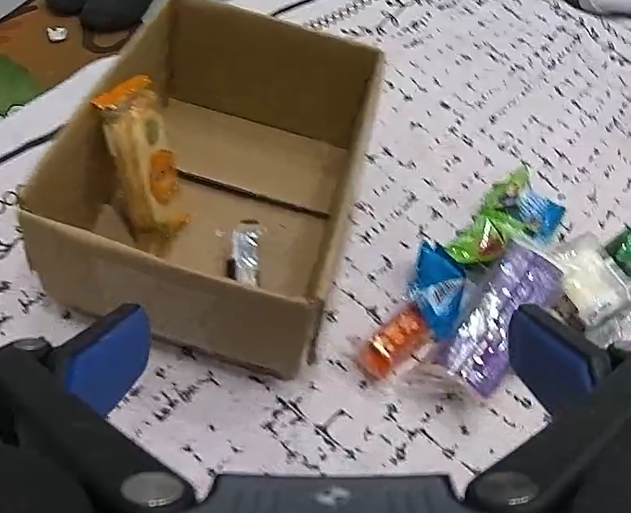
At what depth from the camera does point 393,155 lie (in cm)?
44.4

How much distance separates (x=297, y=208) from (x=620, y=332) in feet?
0.773

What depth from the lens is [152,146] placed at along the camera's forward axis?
0.329 meters

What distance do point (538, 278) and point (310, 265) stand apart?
0.460 ft

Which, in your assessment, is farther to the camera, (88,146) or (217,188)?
(217,188)

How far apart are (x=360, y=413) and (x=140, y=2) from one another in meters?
1.089

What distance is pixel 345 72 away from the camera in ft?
1.255

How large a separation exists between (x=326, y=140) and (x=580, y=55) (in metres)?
0.323

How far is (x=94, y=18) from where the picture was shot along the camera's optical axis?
1086 millimetres

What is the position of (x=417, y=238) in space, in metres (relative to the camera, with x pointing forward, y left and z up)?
(0.409, -0.069, 0.012)

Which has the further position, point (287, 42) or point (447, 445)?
point (287, 42)

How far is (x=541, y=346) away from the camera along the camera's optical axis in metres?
0.122

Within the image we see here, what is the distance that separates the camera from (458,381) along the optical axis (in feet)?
1.050

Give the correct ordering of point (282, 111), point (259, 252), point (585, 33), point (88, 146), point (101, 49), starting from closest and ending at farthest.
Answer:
point (88, 146)
point (259, 252)
point (282, 111)
point (585, 33)
point (101, 49)

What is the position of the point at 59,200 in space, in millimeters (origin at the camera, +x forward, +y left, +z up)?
(300, 136, 26)

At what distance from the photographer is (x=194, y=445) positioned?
30.5cm

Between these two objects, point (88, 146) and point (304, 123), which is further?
point (304, 123)

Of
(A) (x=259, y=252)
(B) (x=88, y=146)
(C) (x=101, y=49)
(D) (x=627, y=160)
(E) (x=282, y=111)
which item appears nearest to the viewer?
(B) (x=88, y=146)

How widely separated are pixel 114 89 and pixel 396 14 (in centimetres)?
32.8

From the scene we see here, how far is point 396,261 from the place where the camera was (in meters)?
0.392

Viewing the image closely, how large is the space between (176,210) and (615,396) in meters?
0.307

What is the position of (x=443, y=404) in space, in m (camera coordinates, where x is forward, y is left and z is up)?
(0.339, -0.073, -0.087)

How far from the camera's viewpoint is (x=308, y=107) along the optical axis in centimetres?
41.2
